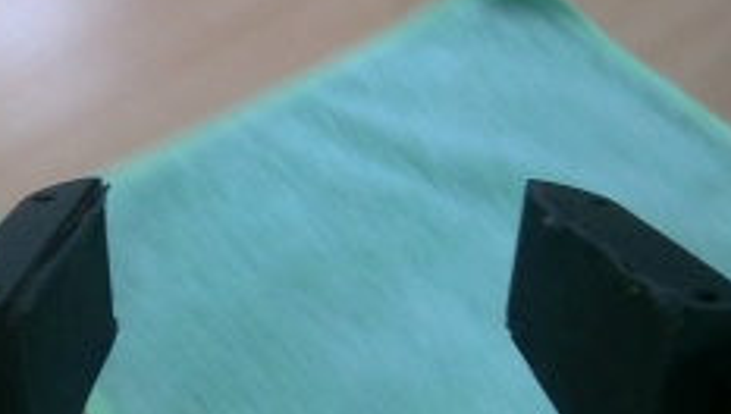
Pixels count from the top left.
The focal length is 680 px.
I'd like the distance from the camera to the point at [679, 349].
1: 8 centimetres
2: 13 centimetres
1
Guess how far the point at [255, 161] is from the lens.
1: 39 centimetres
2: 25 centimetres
2
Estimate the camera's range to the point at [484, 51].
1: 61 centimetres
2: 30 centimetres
2
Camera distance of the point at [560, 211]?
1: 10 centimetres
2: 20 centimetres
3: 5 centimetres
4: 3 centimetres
1
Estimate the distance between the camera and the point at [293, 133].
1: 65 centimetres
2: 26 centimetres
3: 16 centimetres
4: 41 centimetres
2
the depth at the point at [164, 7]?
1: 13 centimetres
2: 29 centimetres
2
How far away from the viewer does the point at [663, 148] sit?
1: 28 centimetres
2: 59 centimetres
1
